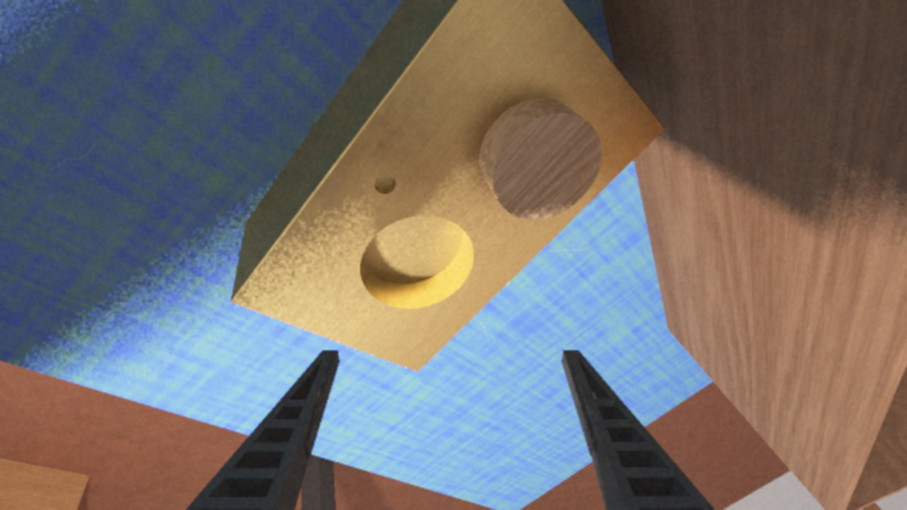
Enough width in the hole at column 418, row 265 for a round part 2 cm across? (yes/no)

yes

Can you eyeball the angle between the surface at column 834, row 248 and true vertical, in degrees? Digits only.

0

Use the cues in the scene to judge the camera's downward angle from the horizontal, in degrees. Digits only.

51

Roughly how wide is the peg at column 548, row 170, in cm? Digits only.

4

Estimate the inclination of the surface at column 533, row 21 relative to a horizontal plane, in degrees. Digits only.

0

